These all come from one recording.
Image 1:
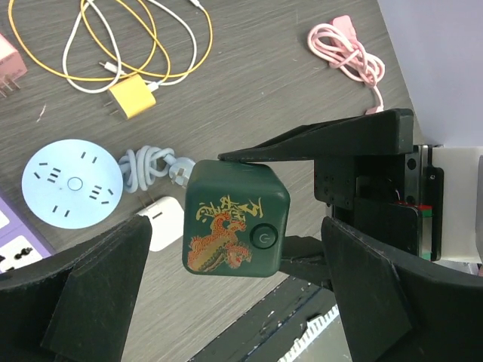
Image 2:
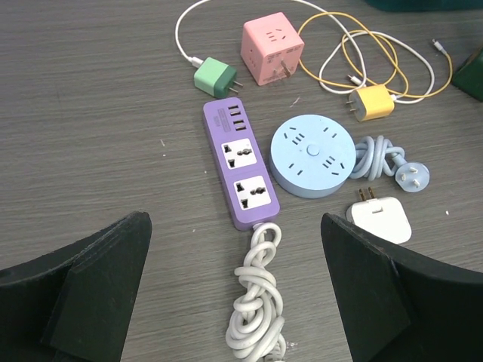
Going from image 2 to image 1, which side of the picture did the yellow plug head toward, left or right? Left
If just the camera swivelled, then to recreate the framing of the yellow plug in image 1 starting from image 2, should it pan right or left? Right
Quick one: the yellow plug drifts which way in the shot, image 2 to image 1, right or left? Left
